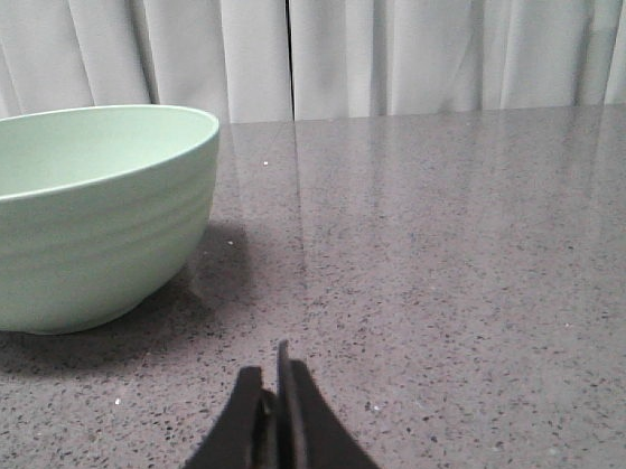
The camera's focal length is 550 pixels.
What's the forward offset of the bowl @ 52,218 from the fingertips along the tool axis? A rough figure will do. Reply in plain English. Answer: The gripper's remaining advance to be level with the bowl @ 52,218 is 118 mm.
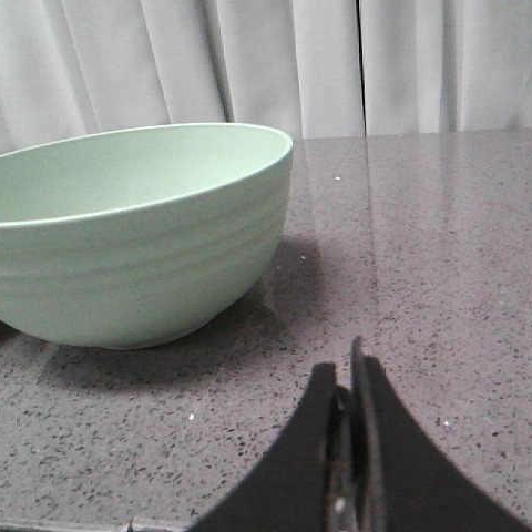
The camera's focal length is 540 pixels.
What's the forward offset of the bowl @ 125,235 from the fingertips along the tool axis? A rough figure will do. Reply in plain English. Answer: The gripper's remaining advance to be level with the bowl @ 125,235 is 117 mm.
